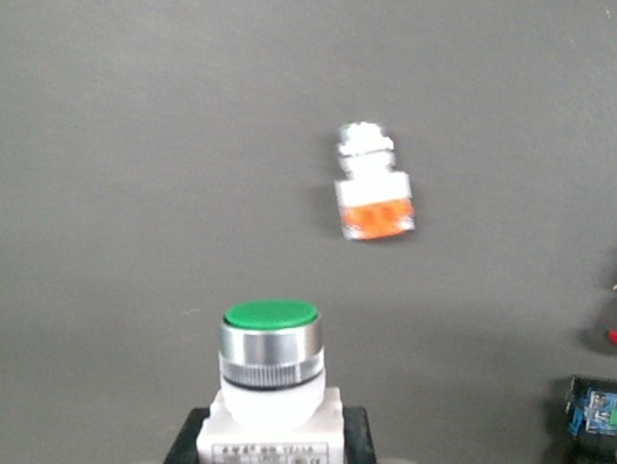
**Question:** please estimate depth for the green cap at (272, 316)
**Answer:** 0.139 m

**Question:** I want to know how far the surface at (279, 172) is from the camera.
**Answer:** 0.328 m

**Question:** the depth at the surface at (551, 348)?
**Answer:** 0.336 m

